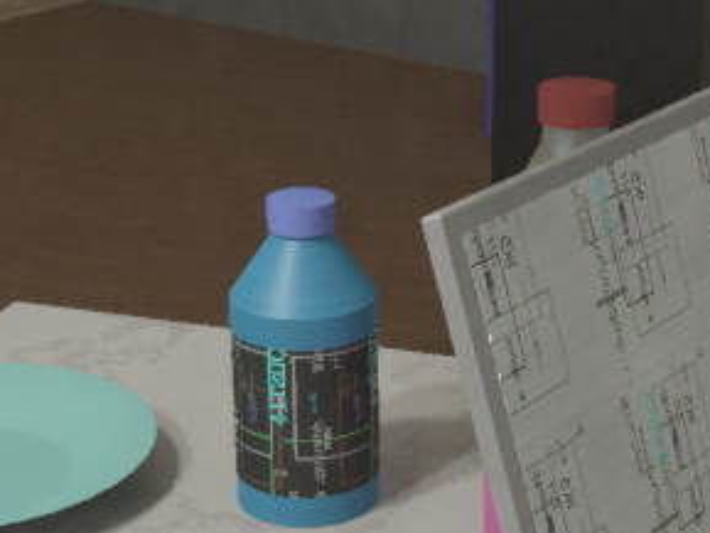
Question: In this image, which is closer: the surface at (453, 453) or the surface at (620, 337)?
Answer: surface at (620, 337)

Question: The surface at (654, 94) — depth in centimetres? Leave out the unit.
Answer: 238.8

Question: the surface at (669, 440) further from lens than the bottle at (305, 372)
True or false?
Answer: False.

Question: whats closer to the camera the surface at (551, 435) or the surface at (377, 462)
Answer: surface at (551, 435)

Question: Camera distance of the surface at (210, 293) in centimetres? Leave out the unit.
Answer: 290.8

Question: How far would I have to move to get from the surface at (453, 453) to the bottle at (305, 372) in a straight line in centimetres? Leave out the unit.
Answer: 12.8

